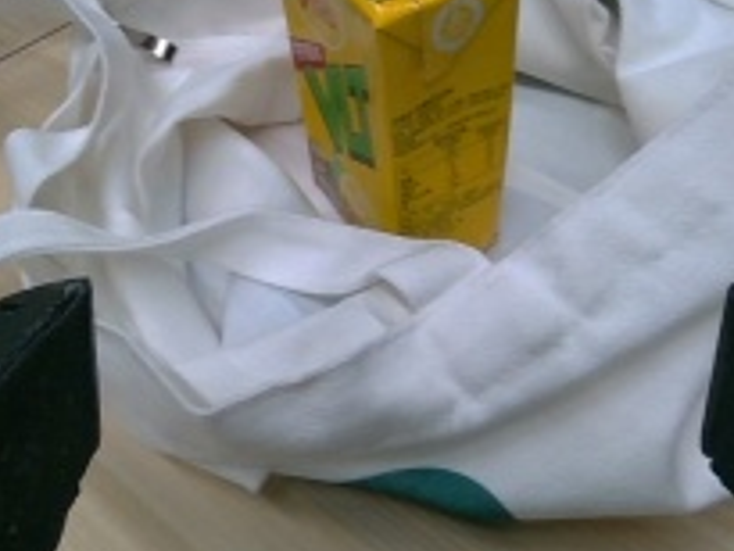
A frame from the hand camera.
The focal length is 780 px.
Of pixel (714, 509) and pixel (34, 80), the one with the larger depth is pixel (34, 80).
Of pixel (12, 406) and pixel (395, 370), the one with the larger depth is pixel (395, 370).
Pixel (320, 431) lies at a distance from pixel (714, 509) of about 11.0 centimeters.
